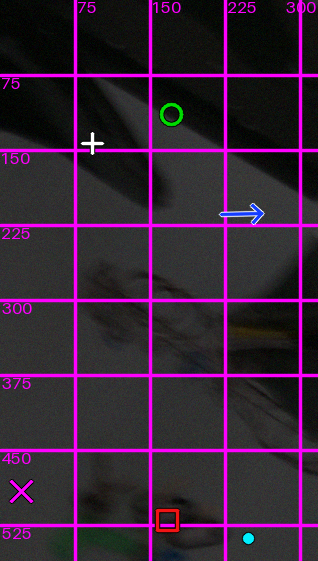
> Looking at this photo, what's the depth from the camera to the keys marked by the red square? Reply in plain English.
Depth: 404 mm.
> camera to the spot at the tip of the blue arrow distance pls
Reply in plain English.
Its depth is about 435 mm.
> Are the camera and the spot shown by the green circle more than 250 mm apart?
yes
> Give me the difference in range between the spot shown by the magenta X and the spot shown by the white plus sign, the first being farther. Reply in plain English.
Something like 303 mm.
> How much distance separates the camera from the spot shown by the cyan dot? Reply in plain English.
404 mm.
